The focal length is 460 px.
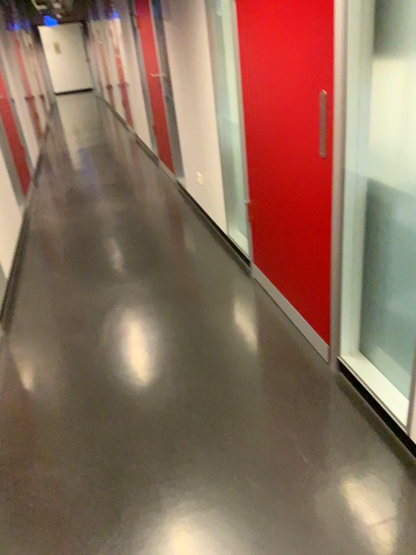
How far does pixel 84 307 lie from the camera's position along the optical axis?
279cm

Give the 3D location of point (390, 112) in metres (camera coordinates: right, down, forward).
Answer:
(0.58, -0.50, 1.47)

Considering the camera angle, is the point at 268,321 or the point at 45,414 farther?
the point at 268,321

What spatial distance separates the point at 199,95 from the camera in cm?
325

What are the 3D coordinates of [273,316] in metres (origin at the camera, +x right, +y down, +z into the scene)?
(0.35, 0.24, 2.47)

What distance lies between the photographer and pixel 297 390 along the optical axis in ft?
6.40

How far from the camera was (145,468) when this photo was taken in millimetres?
1675

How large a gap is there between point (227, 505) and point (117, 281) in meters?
1.82

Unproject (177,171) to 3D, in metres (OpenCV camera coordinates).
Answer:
(-0.31, -1.04, 4.83)

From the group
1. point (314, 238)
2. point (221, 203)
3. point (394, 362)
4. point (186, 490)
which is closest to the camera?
point (186, 490)

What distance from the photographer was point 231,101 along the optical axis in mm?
2758

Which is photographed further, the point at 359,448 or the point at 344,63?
the point at 359,448

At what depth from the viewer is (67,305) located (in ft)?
9.29

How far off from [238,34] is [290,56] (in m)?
0.67

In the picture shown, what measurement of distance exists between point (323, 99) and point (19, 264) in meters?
2.38

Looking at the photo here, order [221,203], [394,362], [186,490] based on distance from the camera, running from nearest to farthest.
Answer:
[186,490] < [394,362] < [221,203]

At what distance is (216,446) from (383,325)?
78 centimetres

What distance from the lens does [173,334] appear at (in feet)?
8.03

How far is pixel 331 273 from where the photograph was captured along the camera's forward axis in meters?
1.85

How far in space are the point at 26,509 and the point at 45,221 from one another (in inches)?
122

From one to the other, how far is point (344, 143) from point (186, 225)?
2370 millimetres

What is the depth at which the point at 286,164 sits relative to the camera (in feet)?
6.83

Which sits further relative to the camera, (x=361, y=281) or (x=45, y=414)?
(x=45, y=414)
